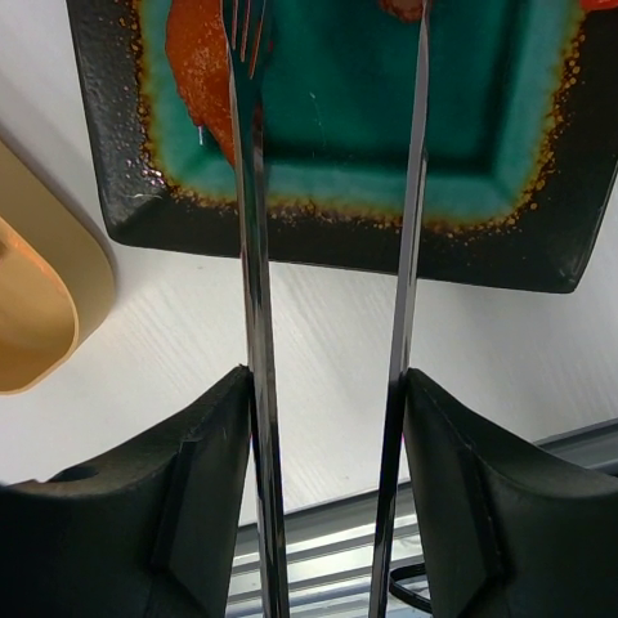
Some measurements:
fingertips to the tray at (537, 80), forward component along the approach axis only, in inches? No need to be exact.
4in.
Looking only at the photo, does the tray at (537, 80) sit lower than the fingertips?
No.
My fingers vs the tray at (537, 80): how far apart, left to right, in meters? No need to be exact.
Right 0.08m.
